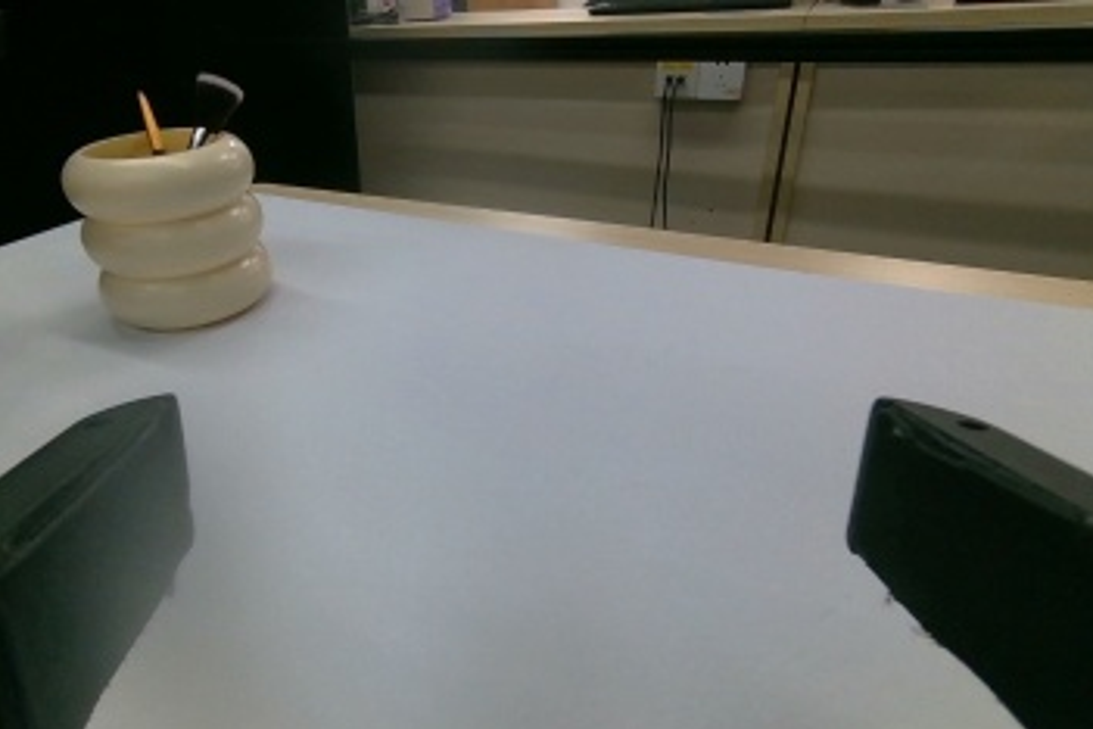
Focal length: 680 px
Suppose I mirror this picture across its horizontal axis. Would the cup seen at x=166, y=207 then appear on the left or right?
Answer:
Left
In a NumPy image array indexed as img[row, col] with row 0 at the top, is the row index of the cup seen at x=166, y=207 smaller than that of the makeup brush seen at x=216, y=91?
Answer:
No
